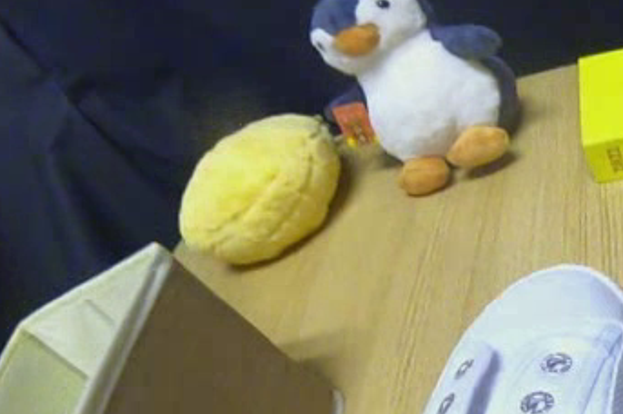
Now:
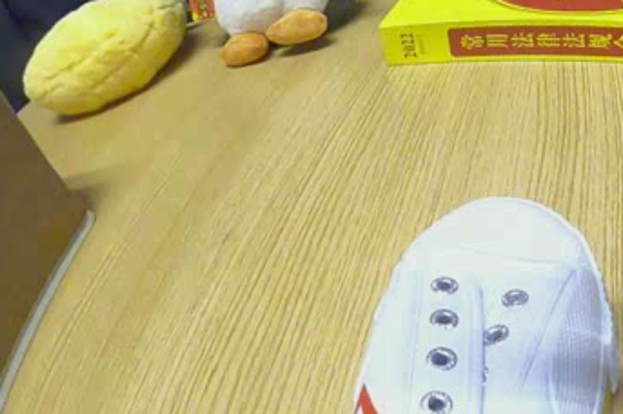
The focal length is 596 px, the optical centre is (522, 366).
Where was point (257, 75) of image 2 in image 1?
[450, 204]
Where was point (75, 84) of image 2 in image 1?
[247, 235]
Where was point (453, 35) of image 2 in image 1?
out of view
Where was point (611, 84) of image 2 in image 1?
out of view
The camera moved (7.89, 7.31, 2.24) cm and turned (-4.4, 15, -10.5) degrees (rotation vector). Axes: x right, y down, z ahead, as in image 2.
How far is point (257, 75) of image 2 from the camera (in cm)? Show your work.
Match in image 1: (450, 204)
Lens distortion: too large to triangulate
Depth by eye ≈ 40.8 cm
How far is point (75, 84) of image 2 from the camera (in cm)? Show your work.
Match in image 1: (247, 235)
Lens distortion: too large to triangulate
Depth by eye ≈ 36.9 cm
